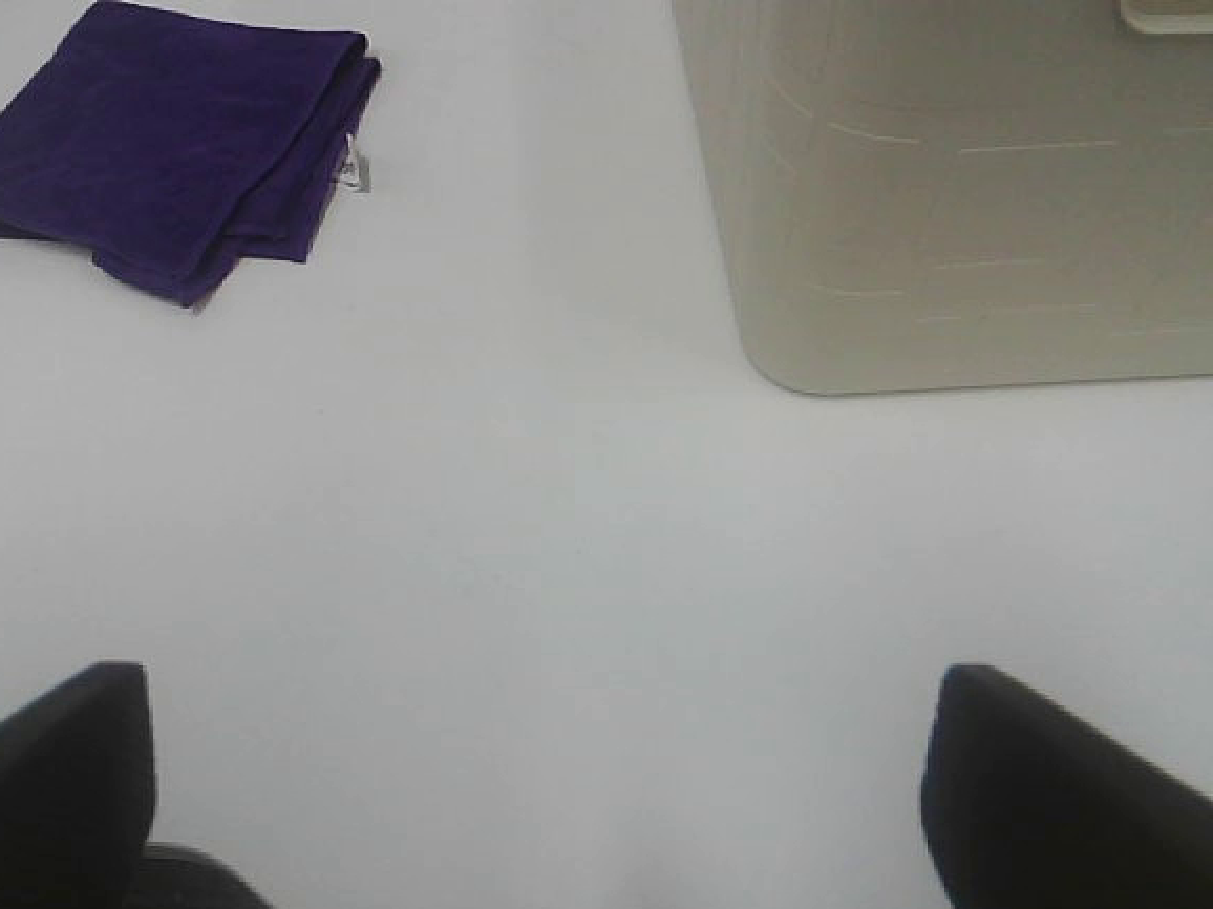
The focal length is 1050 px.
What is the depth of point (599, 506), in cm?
38.9
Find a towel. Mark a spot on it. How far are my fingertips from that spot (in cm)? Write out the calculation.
Where the fingertips would meet: at (543, 740), depth ≈ 12.0 cm
Towel: at (175, 141), depth ≈ 47.9 cm
Ahead = object depth - fingertip depth = 47.9 - 12.0 = 35.9 cm
Right of the fingertips ≈ -16.6 cm
Down from the fingertips ≈ -17.9 cm
Distance = √(ahead² + right² + down²) = √(35.9² + (-16.6)² + (-17.9)²) = 43.4 cm
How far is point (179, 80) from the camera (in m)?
0.50
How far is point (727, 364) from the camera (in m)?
0.43
